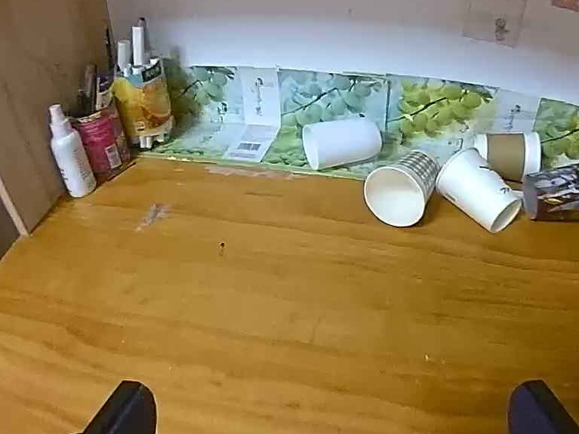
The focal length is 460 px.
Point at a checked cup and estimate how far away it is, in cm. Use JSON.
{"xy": [401, 189], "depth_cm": 49.7}
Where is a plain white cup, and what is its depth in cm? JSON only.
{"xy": [343, 143], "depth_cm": 57.1}
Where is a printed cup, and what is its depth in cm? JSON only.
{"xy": [571, 192], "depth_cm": 48.2}
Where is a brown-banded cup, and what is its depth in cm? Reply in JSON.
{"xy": [511, 155], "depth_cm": 54.1}
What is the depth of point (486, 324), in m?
0.42
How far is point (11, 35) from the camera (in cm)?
41.3
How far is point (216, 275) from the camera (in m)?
0.47
